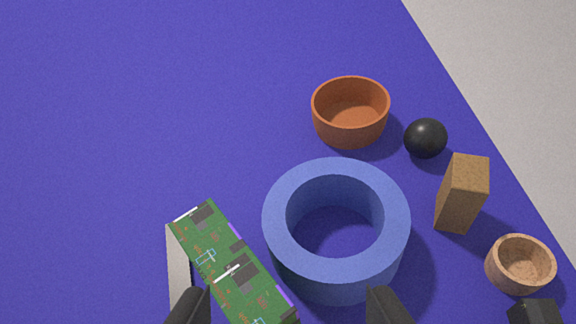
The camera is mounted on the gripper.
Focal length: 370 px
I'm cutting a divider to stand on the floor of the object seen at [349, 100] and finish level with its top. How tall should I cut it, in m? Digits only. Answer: 0.031
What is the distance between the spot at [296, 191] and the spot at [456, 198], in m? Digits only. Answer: 0.122
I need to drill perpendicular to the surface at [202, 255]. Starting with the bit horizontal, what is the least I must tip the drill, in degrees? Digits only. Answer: 90
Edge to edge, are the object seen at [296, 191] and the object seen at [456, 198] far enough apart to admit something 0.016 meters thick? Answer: yes
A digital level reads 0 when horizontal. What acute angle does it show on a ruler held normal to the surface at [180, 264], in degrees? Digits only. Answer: 90
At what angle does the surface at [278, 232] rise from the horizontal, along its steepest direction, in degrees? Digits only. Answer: 0
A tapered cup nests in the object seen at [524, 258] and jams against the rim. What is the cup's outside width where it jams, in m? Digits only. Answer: 0.035
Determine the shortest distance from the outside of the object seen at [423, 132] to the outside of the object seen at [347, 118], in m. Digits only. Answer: 0.022
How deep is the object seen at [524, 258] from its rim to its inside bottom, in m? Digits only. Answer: 0.021
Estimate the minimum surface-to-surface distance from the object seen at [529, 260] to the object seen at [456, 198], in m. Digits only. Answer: 0.021
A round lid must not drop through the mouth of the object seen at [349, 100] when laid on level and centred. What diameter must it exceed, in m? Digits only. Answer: 0.074
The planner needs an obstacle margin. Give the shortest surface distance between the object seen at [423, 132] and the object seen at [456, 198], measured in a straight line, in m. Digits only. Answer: 0.034
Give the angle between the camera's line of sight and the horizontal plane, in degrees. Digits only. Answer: 50
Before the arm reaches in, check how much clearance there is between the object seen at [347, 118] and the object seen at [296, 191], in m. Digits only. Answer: 0.048
